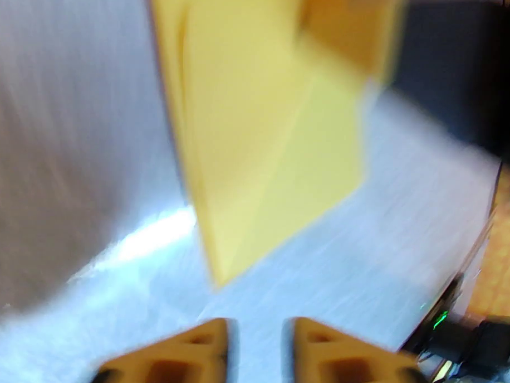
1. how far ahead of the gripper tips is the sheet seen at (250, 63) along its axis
59 millimetres
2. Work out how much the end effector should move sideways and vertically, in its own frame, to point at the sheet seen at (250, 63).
right by 8 millimetres; up by 49 millimetres
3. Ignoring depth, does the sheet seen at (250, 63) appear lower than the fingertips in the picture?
no
